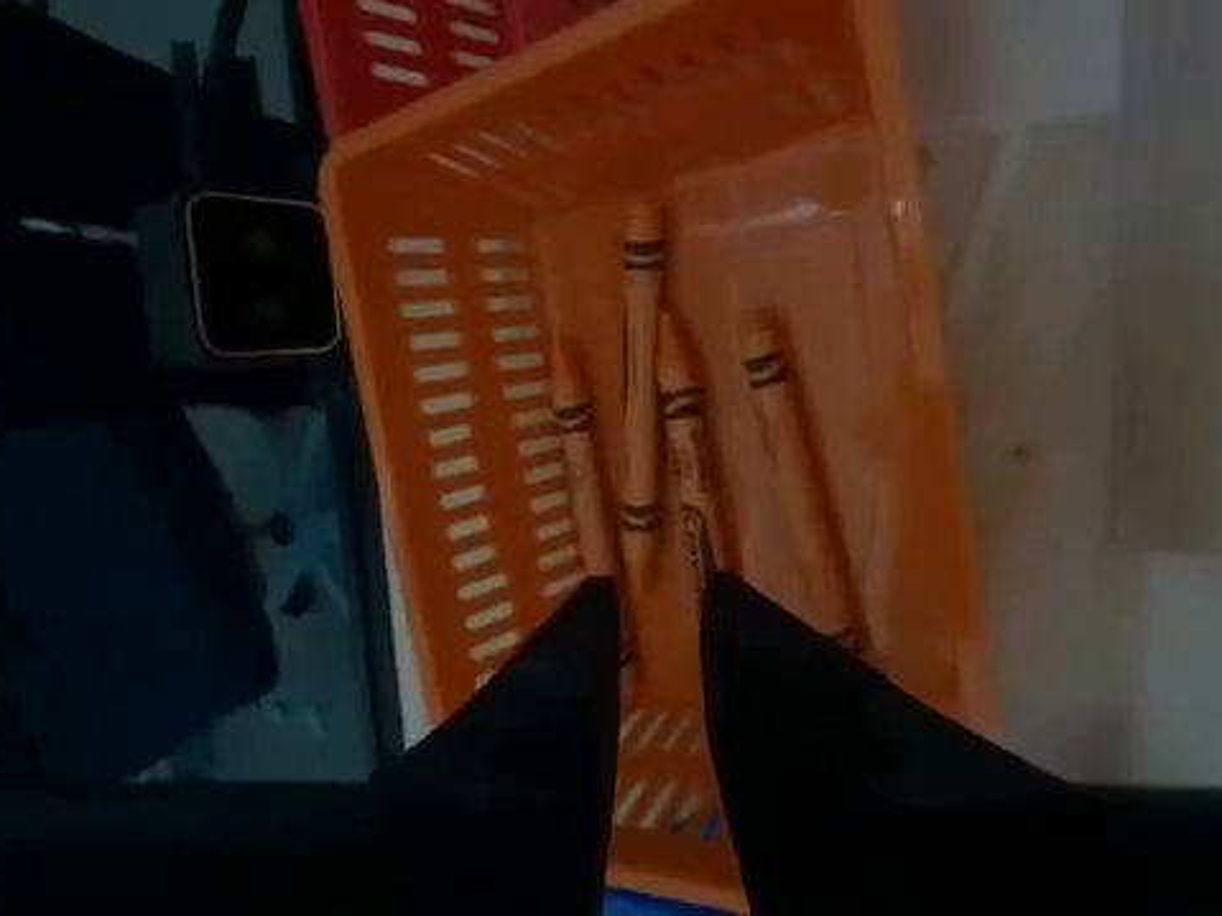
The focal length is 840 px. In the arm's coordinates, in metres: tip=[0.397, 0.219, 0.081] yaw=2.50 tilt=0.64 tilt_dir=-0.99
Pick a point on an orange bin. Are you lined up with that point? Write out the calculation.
Orange bin: pixel (710, 103)
Spot straight below the gripper: (855, 498)
Error right in the image ~ -0.020 m
Error up in the image ~ 0.076 m
Image right, in the arm's axes = (cos(yaw), sin(yaw)) = (cos(2.50), sin(2.50)) = (-0.801, 0.598)
Image up, in the arm's axes = (-sin(yaw), cos(yaw)) = (-0.598, -0.801)
Move = error right * image right + error up * image up = -0.020 * (-0.801, 0.598) + 0.076 * (-0.598, -0.801) = (-0.029, -0.073) m
Target = tip + move = (0.397, 0.219) + (-0.029, -0.073) = (0.368, 0.146) m
Distance to move = sqrt((-0.029)**2 + (-0.073)**2) = 0.079 m
Lined up (within 0.02 m)? 0.079 >= 0.02, so no
